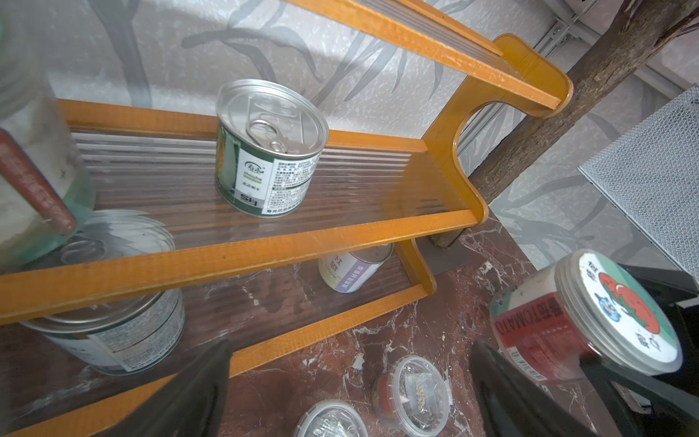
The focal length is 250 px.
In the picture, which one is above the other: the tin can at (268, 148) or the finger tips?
the tin can at (268, 148)

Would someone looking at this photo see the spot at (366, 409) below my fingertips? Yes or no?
yes

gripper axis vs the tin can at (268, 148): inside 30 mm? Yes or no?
no

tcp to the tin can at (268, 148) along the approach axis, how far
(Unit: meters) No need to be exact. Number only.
0.09

